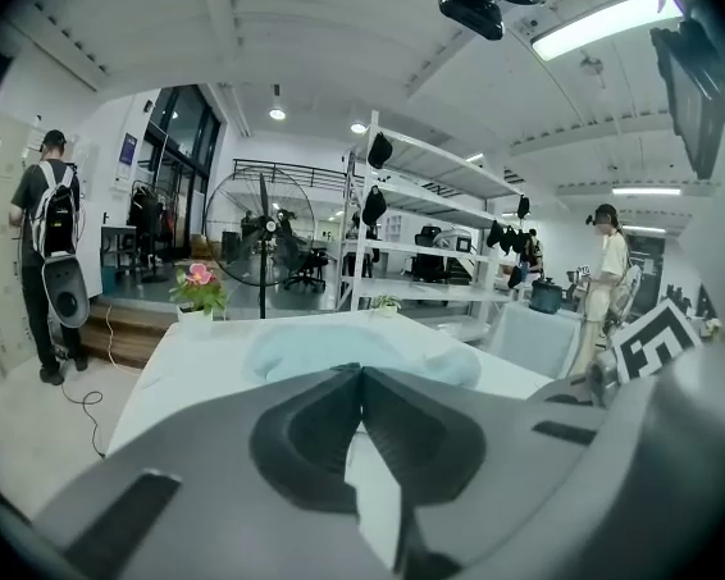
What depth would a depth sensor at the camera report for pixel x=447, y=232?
Looks like 1.81 m.
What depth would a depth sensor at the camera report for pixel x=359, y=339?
Looks like 0.48 m.
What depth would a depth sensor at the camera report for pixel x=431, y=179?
Looks like 1.93 m.
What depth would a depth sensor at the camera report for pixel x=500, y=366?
Looks like 0.38 m.
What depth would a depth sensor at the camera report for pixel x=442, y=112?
Looks like 1.71 m.
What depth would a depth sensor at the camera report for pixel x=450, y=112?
Looks like 1.72 m.
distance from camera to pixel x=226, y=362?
It's roughly 0.30 m from the lens.
